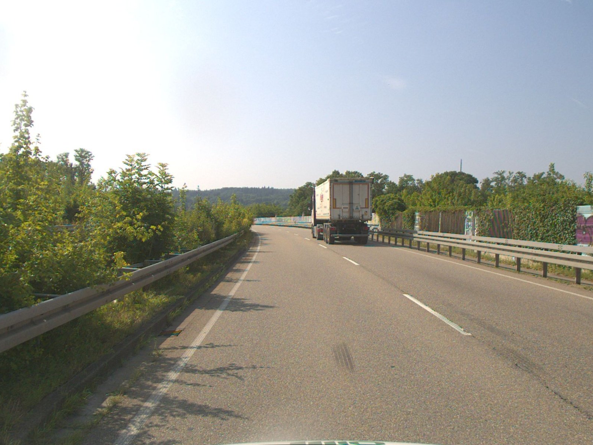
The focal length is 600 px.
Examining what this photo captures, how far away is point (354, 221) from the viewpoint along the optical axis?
35188 mm

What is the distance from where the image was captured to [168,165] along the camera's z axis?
12.4m

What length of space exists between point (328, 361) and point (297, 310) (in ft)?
12.1

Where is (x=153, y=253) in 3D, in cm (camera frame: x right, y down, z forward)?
(-294, 60, 1239)

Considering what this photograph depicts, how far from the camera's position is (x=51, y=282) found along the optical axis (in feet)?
22.6

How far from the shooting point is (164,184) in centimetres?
1226

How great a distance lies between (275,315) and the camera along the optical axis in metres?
9.74

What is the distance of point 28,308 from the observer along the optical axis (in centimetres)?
529

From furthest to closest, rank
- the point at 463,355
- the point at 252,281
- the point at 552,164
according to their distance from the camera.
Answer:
1. the point at 552,164
2. the point at 252,281
3. the point at 463,355

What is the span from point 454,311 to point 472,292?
2742 mm

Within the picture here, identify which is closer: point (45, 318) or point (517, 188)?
point (45, 318)

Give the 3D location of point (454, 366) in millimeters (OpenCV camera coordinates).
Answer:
(1691, 1470, 6384)

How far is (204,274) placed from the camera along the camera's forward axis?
580 inches

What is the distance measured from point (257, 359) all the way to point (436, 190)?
129 feet

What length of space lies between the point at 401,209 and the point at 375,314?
137 feet

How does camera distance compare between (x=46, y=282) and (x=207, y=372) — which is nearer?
(x=207, y=372)

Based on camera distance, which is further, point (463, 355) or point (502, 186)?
point (502, 186)

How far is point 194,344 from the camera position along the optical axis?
7.56 meters

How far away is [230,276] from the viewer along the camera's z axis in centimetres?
1617

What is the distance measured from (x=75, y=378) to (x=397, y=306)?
6.25m

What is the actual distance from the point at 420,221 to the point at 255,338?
36744 millimetres

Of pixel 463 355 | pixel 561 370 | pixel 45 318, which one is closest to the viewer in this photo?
pixel 45 318

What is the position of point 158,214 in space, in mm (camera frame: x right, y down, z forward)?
(-2792, -145, 12166)
